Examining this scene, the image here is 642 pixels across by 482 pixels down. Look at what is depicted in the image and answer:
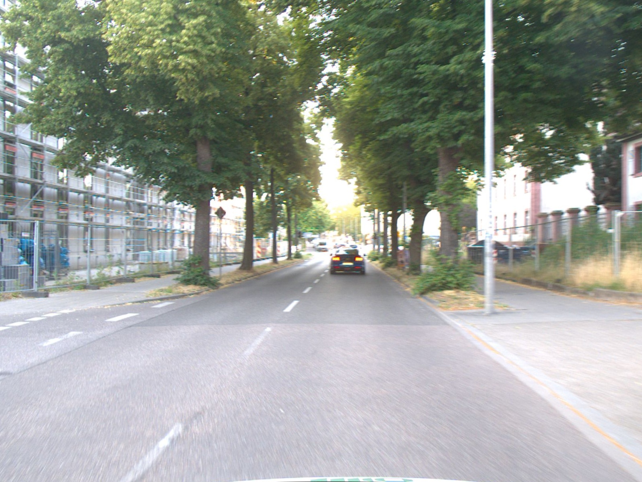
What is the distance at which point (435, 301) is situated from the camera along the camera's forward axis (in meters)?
16.0

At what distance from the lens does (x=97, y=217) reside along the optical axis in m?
46.3

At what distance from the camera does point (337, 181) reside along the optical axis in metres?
67.5

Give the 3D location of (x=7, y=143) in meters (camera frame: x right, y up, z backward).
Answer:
(-16.51, 4.92, -34.33)

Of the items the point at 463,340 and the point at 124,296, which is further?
the point at 124,296

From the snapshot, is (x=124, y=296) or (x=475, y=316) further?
(x=124, y=296)

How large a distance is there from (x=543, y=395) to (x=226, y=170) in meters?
19.5

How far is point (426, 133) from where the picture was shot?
18.2 metres

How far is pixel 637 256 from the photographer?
16121 millimetres

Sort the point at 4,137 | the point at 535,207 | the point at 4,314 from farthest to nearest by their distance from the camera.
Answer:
the point at 535,207, the point at 4,137, the point at 4,314

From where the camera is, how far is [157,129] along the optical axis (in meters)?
24.2

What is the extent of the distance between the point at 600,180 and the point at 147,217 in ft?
117

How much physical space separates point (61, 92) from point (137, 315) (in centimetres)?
959

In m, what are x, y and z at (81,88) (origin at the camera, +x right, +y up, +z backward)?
(-7.35, 4.46, -19.93)

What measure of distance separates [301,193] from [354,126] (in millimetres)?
25352

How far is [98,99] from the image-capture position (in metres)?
23.0

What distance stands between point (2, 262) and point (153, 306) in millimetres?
9734

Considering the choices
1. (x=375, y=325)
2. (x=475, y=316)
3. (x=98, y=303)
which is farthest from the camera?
(x=98, y=303)

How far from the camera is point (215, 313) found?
14.6 m

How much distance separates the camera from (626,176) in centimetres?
3548

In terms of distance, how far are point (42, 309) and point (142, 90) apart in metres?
8.51

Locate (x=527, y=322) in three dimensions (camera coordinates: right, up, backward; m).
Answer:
(3.81, -1.43, -11.92)
